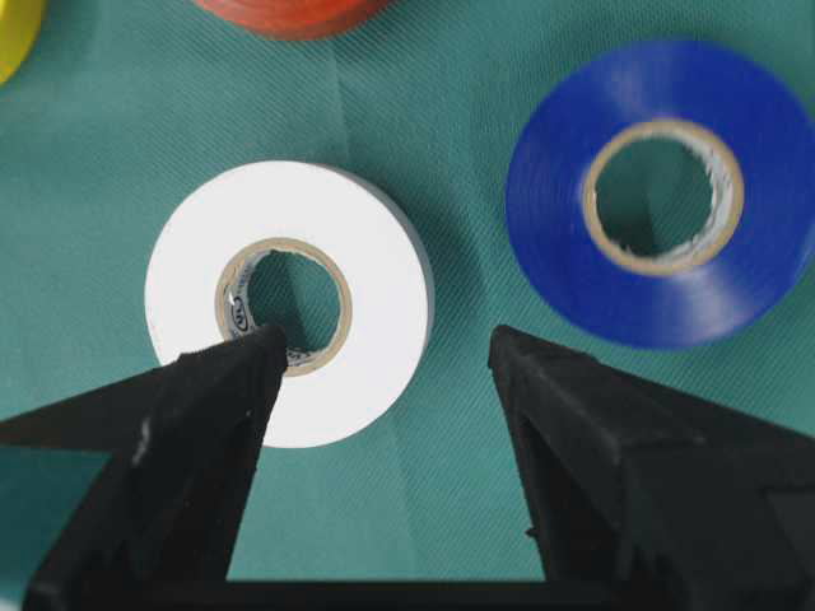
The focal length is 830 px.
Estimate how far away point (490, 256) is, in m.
0.222
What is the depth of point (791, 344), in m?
0.215
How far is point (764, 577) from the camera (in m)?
0.078
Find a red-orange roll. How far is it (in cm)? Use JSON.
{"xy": [289, 19], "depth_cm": 20.2}
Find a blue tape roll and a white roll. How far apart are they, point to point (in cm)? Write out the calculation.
Blue tape roll: pixel (697, 83), depth ≈ 19.2 cm
White roll: pixel (321, 213), depth ≈ 20.8 cm
Difference across the image ≈ 9.3 cm
Depth difference = 20.8 - 19.2 = 1.6 cm
Total distance = sqrt(difference across the image^2 + depth difference^2) = sqrt(9.3^2 + 1.6^2) = 9.4 cm
